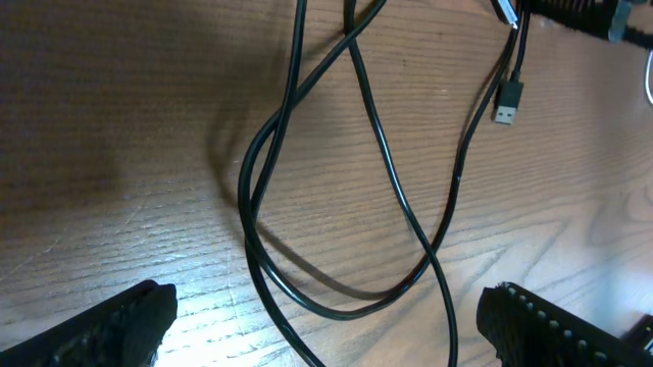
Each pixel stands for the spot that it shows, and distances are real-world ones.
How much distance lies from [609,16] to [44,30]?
0.900ft

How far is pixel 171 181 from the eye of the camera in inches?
5.32

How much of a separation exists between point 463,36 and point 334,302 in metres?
0.193

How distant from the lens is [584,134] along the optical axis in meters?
0.338

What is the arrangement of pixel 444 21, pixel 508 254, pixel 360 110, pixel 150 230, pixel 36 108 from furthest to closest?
1. pixel 508 254
2. pixel 444 21
3. pixel 360 110
4. pixel 150 230
5. pixel 36 108

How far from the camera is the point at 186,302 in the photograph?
0.142 meters

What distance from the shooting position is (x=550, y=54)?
28.9 centimetres

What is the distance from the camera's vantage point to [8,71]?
0.107m

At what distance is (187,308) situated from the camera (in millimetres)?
142

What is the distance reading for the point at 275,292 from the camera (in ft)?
0.540

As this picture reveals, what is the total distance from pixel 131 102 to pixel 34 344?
0.300ft

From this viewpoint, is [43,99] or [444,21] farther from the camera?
[444,21]

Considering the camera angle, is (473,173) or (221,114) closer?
(221,114)

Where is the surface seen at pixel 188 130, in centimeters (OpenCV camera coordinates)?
(-5.8, -2.2, 13.7)

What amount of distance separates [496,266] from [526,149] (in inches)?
4.04

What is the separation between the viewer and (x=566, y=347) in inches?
2.63

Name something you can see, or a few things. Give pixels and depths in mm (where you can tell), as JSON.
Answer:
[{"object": "black cables", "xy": [248, 194]}, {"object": "free plug", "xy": [507, 100], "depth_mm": 247}]

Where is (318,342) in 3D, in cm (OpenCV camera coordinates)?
(-0.6, 8.7, 18.1)
